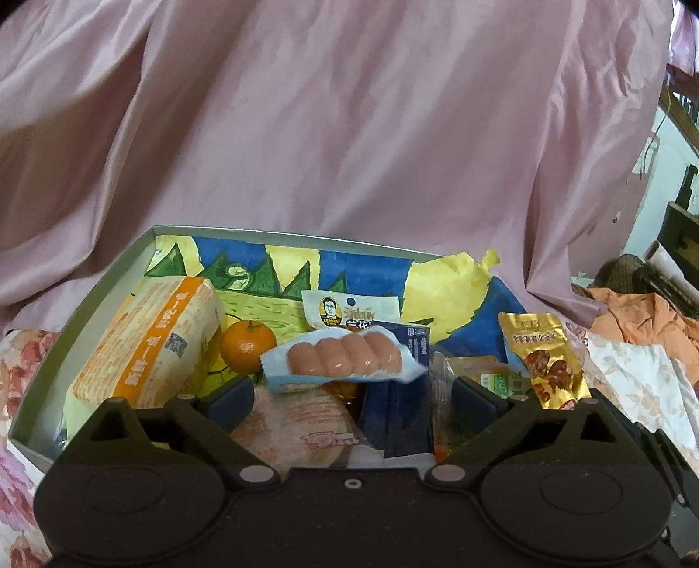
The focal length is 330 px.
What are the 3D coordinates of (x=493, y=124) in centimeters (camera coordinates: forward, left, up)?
(34.0, -17.5, 22.2)

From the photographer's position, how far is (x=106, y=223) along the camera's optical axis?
0.775 feet

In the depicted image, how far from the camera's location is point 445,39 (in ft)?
0.801

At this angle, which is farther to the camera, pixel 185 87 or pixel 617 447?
pixel 185 87

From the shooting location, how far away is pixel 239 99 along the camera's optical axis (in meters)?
0.288

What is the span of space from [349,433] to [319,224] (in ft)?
0.876

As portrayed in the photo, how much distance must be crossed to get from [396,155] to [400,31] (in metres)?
0.142

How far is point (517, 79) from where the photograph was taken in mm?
298

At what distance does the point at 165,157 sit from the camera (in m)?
0.285

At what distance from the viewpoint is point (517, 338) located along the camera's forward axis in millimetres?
164

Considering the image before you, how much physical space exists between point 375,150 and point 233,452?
1.051ft

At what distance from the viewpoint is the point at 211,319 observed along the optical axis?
0.178 m

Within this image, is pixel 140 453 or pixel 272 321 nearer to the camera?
pixel 140 453

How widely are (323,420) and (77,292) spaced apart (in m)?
0.264

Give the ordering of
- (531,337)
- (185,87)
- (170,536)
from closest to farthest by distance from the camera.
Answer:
(170,536) → (531,337) → (185,87)

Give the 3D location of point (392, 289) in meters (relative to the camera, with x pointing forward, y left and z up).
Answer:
(0.330, -0.040, 0.013)

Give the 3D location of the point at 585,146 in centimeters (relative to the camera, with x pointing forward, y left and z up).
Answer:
(37.8, -36.9, 24.7)

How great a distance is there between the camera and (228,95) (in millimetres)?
284

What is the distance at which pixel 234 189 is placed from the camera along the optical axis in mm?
326

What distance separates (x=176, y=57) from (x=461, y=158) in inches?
12.94

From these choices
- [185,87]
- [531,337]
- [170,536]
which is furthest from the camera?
[185,87]

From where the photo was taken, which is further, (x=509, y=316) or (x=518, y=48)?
(x=518, y=48)

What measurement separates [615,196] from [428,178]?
40.0 cm
